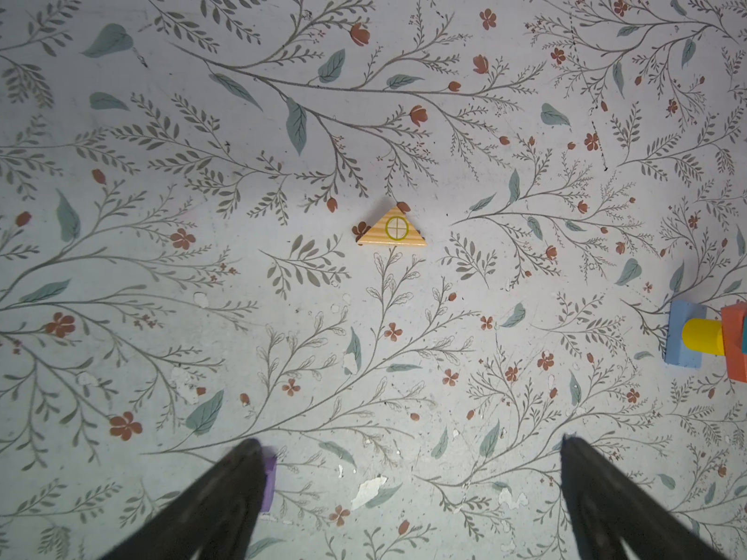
the tan triangle vertical displacement from fingertip boresight, wrist camera = Up 0.8 cm.
required lateral move for the tan triangle = Left.
forward reach from the jaw tips to the tan triangle = 17.5 cm.
